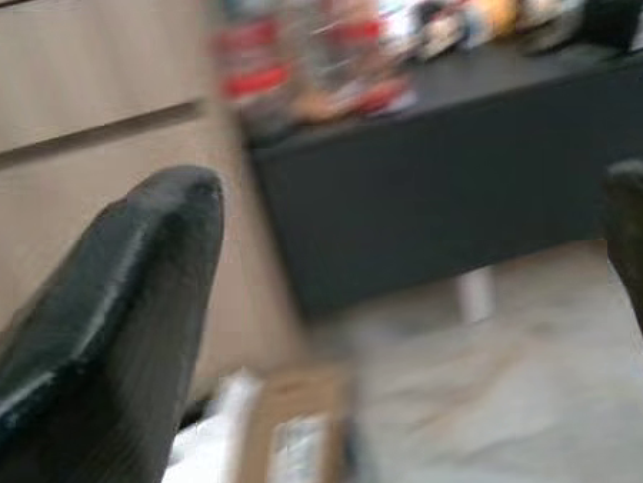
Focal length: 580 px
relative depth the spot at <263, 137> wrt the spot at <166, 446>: 85.0 centimetres
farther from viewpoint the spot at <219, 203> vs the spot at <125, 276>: The spot at <219, 203>
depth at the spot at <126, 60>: 66.2 centimetres
